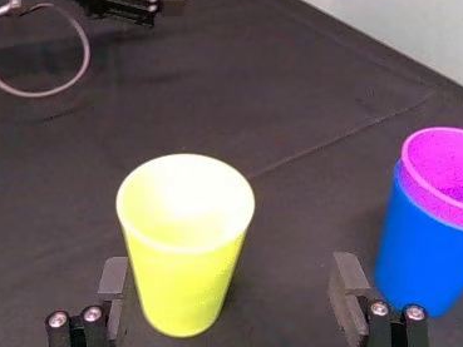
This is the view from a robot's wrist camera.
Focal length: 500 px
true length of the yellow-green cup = 0.092 metres.
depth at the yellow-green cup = 0.264 metres.
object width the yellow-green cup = 0.056 metres.
